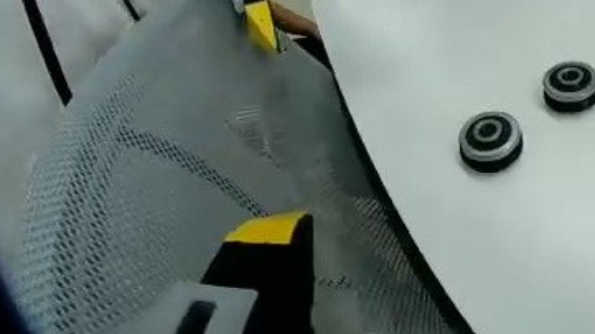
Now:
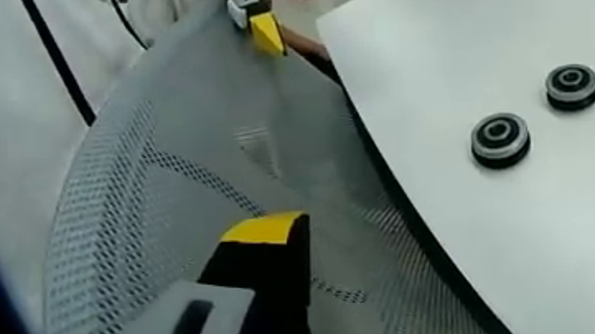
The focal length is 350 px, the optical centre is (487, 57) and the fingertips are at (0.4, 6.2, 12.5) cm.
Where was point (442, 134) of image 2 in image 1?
[431, 132]
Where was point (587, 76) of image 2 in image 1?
[588, 75]
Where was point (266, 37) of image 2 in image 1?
[259, 30]
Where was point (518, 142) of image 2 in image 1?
[510, 143]
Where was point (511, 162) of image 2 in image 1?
[502, 164]
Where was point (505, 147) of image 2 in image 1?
[495, 149]
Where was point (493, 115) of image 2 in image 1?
[484, 114]
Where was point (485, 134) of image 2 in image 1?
[474, 134]
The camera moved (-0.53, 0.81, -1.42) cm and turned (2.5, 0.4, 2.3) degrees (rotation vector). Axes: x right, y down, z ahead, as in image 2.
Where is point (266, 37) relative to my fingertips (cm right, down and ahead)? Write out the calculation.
Same point in image 1: (259, 30)
Lens distortion: too large to triangulate
Estimated depth ≈ 26.0 cm
Right of the camera ≈ -19.2 cm
Down from the camera ≈ -1.8 cm
From the fingertips = (right, down, depth) − fingertips = (-19.2, -1.8, 26.0) − (0.4, 6.2, 12.5) = (-19.6, -8.0, 13.5) cm
Would the fingertips close on that exact spot? no
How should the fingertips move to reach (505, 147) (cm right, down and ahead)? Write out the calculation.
Same point in image 1: (495, 149)
Lens distortion: small
Without the rotation = (495, 149) rotated by (-2.5, -0.4, -2.3) degrees = (497, 165)
Parallax in y = 165 − 147 = 18 px
Pixels from centre = 165 − 57 = 108 px
Depth = (focal length × move down − pixels from centre × move ahead) / parallax = (350 × 0.81 − 108 × (-1.42)) / 18 = (283.5 − (-153.36)) / 18 = 436.86 / 18 = 24.3 cm
Right of the camera ≈ 1.3 cm
Down from the camera ≈ 6.4 cm
From the fingertips = (right, down, depth) − fingertips = (1.3, 6.4, 24.3) − (0.4, 6.2, 12.5) = (0.9, 0.2, 11.8) cm
Would the fingertips close on that exact spot? no
